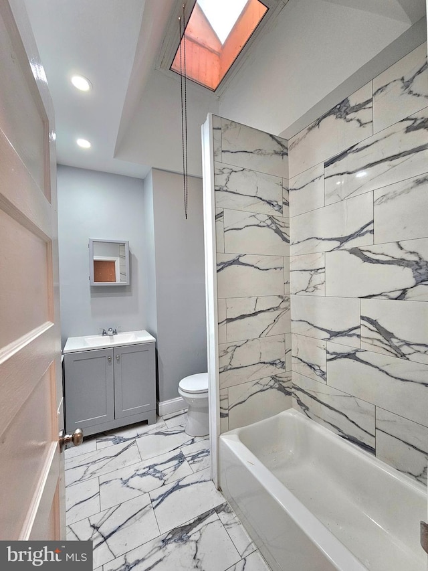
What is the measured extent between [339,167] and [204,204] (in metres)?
0.95

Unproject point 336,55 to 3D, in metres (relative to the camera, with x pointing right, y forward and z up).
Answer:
(0.73, 1.41, 1.37)

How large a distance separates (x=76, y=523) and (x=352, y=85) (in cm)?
320

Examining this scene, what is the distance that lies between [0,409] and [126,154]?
265 cm

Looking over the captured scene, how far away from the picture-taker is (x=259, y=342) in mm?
1855

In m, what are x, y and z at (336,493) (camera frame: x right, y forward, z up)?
(0.78, 1.50, -1.32)

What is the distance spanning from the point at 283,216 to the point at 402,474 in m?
1.81

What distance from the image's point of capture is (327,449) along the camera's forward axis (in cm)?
165

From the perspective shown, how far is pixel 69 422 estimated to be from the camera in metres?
2.17

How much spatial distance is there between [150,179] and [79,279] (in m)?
1.39

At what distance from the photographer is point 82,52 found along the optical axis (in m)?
1.33

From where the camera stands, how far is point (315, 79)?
1546mm

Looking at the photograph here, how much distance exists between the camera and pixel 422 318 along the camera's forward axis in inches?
48.3

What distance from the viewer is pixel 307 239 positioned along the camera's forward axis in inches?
73.0

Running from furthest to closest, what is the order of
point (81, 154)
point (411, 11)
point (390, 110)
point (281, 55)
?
point (81, 154), point (281, 55), point (390, 110), point (411, 11)

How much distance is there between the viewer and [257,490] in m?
1.30

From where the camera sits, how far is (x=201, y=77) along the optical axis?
2.20 metres

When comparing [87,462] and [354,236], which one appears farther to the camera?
[87,462]

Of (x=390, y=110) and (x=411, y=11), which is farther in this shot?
(x=390, y=110)

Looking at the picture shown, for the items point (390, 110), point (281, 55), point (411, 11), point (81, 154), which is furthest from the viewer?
point (81, 154)

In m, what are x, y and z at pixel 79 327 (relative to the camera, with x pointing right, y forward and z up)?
(-1.50, 2.64, -0.47)

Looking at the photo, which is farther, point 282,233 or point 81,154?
point 81,154

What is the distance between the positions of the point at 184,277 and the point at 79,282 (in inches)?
45.8
